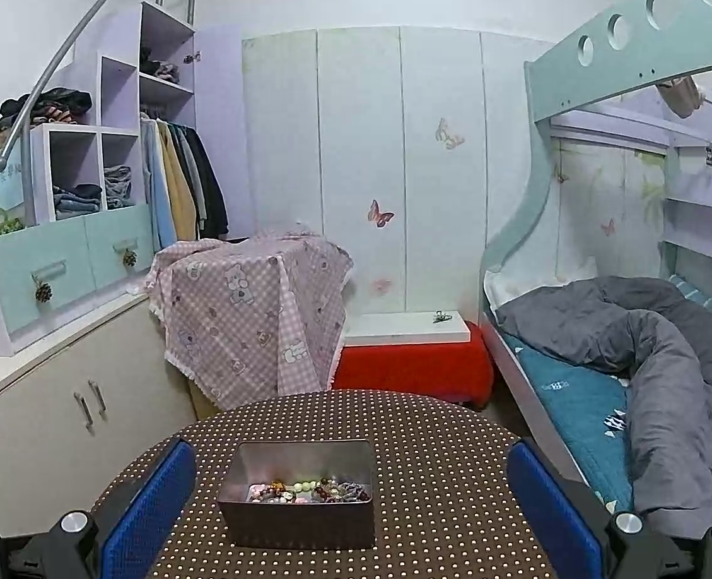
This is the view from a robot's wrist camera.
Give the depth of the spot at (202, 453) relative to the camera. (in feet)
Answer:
1.5 ft
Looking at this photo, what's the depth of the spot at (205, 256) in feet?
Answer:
4.3 ft
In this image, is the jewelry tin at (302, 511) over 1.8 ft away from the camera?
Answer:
nope
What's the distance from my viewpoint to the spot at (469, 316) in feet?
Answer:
6.3 ft
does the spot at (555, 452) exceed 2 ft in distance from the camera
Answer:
yep
